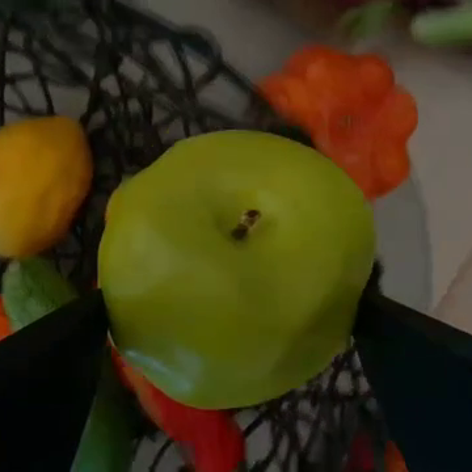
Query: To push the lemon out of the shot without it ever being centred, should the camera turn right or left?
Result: Right.
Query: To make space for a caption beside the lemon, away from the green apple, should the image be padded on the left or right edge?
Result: Left.
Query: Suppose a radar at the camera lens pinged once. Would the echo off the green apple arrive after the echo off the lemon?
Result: No.
